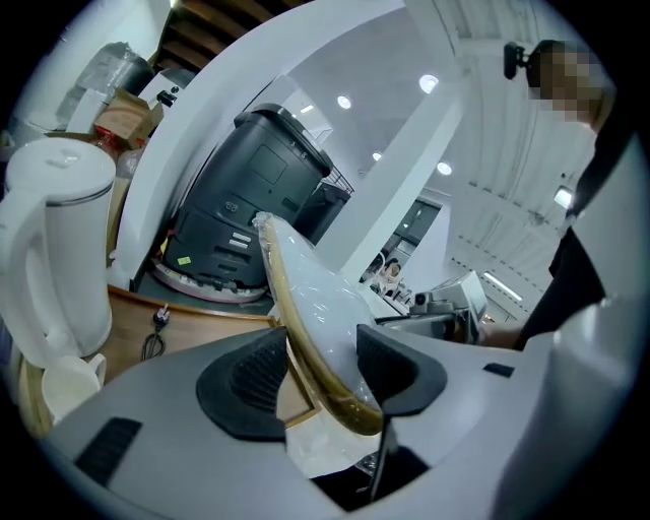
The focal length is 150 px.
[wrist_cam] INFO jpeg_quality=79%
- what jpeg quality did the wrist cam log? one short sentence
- The wrist cam logged a JPEG quality of 79%.
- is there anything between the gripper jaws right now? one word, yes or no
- Yes
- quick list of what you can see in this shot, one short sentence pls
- There's a white kettle, a white mug, a black cable with a plug, a cardboard box, a big dark grey machine, a shiny white item with a tan edge, and a person.
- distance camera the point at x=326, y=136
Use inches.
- 186.3 inches
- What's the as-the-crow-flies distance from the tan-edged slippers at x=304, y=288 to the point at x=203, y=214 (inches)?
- 28.2 inches
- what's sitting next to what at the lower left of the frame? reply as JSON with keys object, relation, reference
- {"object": "white mug", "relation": "next to", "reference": "white kettle"}
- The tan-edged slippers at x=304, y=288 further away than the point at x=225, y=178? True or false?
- false
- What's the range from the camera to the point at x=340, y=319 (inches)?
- 4.3 inches
